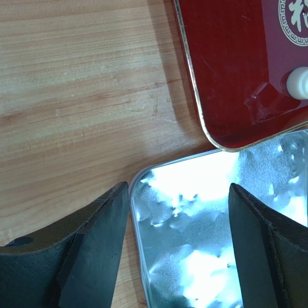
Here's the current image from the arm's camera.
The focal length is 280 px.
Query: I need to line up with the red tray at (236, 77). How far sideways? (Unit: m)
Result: right 0.042 m
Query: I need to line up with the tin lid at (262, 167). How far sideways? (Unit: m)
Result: right 0.071 m
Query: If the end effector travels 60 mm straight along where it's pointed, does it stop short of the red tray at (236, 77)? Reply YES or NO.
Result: YES
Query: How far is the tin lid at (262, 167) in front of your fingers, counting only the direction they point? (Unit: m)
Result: 0.065 m
